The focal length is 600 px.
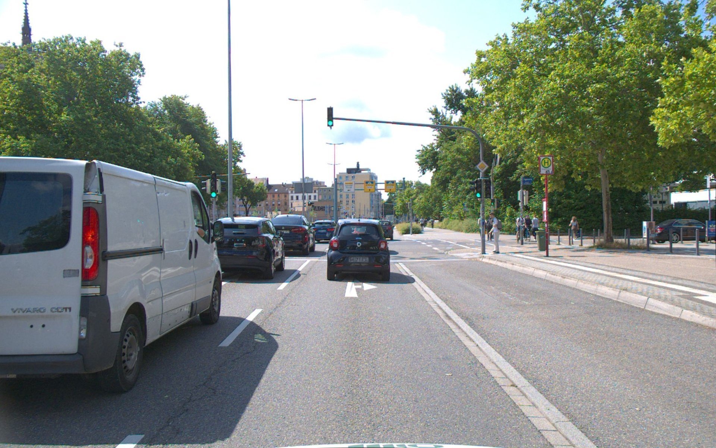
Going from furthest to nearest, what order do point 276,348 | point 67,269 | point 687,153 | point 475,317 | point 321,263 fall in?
point 687,153, point 321,263, point 475,317, point 276,348, point 67,269

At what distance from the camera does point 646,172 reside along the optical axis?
23.2 meters

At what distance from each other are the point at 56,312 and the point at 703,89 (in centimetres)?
1324

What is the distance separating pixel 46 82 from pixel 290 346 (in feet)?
159

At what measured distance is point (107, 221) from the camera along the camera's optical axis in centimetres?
482

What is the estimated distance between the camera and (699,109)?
46.1 ft

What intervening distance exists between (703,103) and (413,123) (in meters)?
15.2

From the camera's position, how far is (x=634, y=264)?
49.6 feet

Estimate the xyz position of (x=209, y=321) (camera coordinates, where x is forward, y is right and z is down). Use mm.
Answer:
(8434, -2160, 1343)

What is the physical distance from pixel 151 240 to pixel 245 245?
8.70 meters

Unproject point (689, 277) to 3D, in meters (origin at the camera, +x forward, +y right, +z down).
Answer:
(11.85, 6.41, 1.07)

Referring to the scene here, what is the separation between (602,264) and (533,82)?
34.2 ft

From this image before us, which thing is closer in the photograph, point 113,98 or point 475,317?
point 475,317

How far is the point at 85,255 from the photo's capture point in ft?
14.6

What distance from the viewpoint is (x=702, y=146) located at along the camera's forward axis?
2381cm

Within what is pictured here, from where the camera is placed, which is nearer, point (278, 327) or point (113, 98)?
point (278, 327)

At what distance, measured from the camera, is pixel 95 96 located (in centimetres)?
4913

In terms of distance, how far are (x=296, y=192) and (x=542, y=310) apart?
48640 millimetres

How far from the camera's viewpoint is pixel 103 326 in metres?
4.63

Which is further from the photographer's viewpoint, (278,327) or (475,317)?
(475,317)

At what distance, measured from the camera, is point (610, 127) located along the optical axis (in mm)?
23504

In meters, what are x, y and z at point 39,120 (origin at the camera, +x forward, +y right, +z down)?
(46.15, -24.86, -7.28)

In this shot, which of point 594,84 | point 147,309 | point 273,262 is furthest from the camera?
point 594,84
